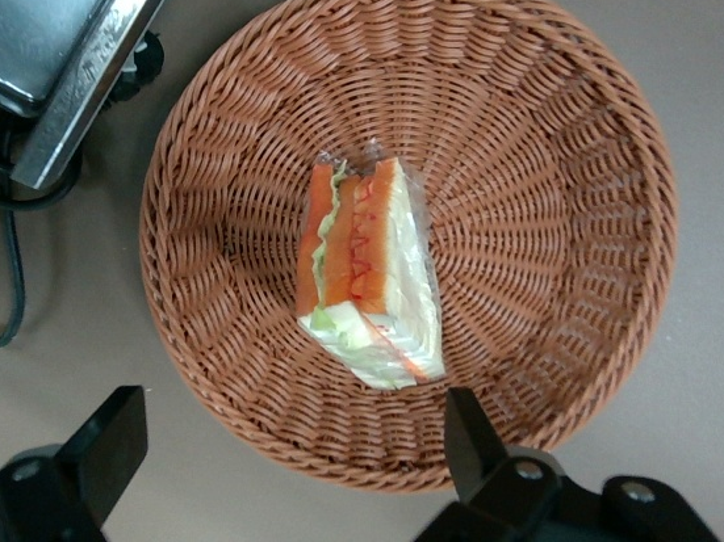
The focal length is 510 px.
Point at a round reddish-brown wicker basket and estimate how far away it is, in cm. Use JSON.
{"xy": [570, 148], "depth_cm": 30.0}
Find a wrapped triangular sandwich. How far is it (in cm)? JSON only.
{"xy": [367, 273], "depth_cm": 21.5}
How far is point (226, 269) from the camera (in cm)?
32.2
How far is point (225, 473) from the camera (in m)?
0.364
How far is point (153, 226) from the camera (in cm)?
27.6
